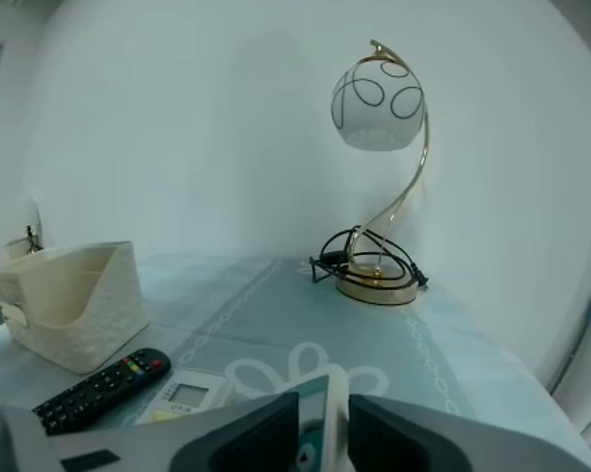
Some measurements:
The camera sees the spot at column 394, row 143 at a depth of 28.0 centimetres.
The camera sees the spot at column 165, row 132 at a depth of 59.2 centimetres.
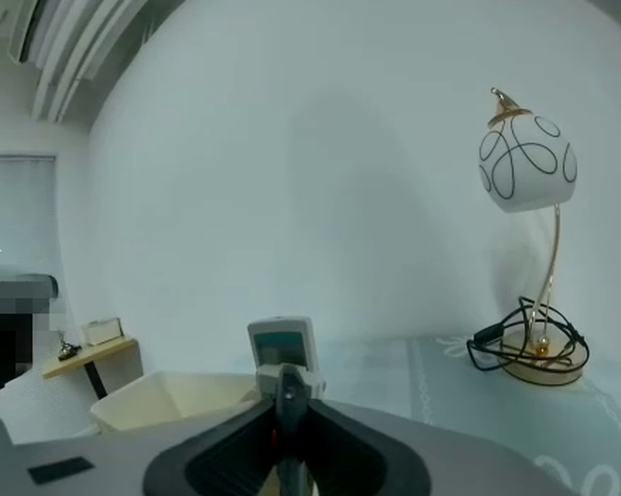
The camera sees the slim black remote control at pixel column 292, row 468 at a depth of 6.6 centimetres.
The camera sees the spot at column 389, row 246 at a depth of 47.2 centimetres.
